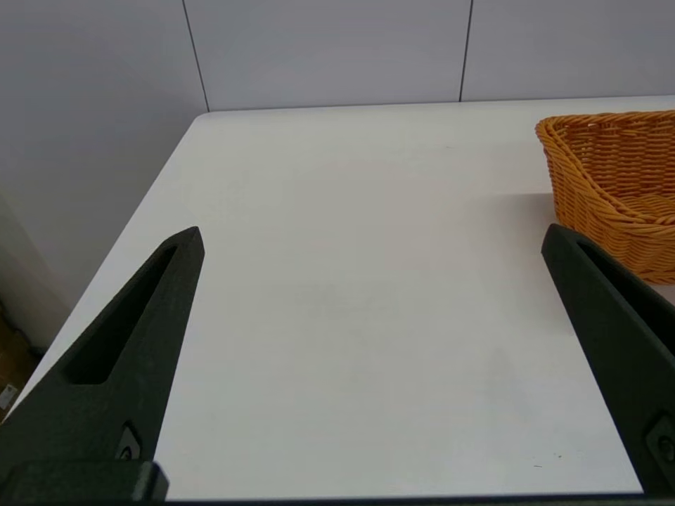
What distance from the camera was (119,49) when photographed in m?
0.635

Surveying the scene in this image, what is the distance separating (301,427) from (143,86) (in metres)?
0.576

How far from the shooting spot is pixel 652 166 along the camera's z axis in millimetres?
483

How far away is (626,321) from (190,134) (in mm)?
643

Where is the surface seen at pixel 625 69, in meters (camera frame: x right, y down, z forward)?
(0.437, -0.278, 0.678)

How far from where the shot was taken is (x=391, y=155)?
0.583 metres

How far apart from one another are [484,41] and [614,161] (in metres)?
0.280

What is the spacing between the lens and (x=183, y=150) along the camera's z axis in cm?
60.9

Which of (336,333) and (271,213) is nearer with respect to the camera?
(336,333)

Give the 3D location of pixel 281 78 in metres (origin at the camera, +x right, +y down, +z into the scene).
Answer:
(-0.082, -0.258, 0.674)

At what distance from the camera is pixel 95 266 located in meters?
0.874

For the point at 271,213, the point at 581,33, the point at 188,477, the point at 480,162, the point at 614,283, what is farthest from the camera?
the point at 581,33

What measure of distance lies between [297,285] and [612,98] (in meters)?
0.623

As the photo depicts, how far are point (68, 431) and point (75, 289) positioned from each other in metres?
0.980

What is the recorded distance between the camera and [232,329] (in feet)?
1.205

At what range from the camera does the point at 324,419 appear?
30.4 cm

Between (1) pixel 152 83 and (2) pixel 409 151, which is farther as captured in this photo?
(1) pixel 152 83

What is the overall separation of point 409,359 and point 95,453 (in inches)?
11.51

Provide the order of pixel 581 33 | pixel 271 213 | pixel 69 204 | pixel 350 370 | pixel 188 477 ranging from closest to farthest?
pixel 188 477
pixel 350 370
pixel 271 213
pixel 581 33
pixel 69 204

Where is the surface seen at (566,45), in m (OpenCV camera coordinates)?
(0.334, -0.303, 0.653)

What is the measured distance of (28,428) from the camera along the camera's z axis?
68mm

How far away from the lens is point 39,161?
0.734 meters

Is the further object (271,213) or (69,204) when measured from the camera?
(69,204)
